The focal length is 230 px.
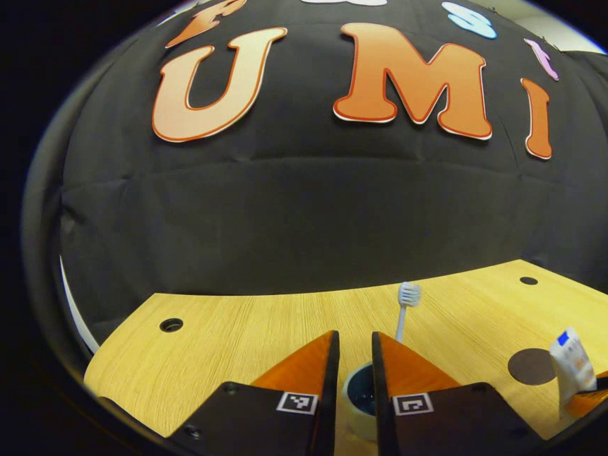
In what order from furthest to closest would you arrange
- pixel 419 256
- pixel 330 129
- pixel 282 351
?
1. pixel 419 256
2. pixel 330 129
3. pixel 282 351

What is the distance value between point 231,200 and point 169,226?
0.17 m

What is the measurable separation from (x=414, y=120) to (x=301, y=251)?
0.38 m

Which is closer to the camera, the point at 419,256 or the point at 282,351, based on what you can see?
the point at 282,351

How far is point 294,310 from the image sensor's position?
1.418ft

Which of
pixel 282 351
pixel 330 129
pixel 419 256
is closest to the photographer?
pixel 282 351

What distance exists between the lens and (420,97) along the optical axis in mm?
341

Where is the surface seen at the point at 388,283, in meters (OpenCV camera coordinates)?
(0.195, 0.149, 0.488)

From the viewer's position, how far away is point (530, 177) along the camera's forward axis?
1.253 feet

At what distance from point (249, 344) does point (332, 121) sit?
46.7cm

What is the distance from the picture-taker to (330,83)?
34.3 cm

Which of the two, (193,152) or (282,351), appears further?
(193,152)

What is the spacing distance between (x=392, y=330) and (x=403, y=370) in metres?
0.29

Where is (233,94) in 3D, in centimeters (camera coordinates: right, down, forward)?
(-15.4, -28.6, 35.0)

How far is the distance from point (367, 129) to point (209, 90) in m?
0.34

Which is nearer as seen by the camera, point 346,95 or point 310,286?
point 346,95

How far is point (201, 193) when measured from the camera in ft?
1.39

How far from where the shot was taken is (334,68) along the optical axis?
32.9 cm

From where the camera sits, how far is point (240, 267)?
1.556 ft

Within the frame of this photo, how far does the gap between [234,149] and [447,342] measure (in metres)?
0.54

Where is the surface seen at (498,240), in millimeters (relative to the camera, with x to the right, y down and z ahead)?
(532, 34, 454)

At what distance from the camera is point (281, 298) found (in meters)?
0.48

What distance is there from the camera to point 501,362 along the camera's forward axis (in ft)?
0.56
